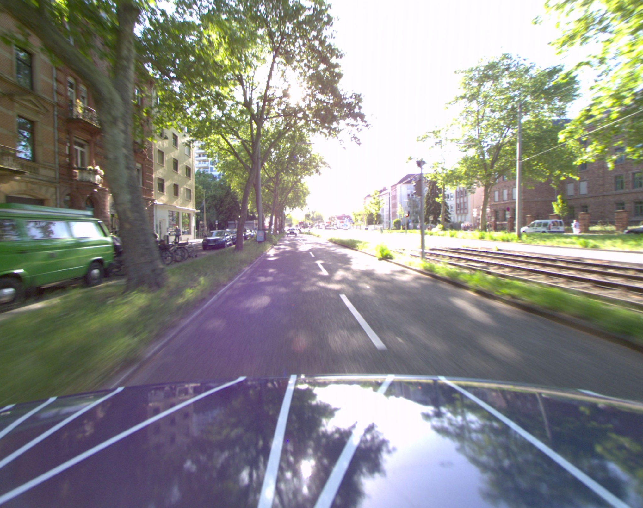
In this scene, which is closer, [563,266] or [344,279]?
[344,279]

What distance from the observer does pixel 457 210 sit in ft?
265

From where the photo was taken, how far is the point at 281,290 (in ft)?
25.9

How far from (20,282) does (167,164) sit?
27.8m

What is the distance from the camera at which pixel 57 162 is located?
47.9 ft

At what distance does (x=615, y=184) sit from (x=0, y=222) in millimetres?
62189

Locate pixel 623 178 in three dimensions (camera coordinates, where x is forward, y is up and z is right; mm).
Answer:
(42959, 10511, 40861)

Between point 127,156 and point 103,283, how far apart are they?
383 cm

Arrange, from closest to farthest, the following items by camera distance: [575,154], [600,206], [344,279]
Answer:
[344,279], [575,154], [600,206]

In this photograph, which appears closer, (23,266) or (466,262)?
(23,266)

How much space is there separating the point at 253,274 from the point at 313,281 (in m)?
2.94

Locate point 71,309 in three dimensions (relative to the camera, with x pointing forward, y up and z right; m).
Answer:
(4.84, -1.01, -4.52)

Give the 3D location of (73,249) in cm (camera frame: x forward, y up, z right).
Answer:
(634, 10, -597)

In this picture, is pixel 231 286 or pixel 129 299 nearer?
pixel 129 299

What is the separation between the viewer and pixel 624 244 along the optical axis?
18803 millimetres

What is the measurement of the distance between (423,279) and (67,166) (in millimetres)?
19959

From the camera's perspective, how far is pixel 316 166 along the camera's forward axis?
103 feet

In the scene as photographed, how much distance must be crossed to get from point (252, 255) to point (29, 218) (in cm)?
1009

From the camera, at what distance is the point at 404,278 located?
364 inches

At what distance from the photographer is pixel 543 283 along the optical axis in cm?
899

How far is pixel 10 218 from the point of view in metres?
5.07

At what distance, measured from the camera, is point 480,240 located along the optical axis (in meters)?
31.3

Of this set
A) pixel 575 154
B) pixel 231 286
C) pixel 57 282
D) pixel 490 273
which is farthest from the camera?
pixel 575 154
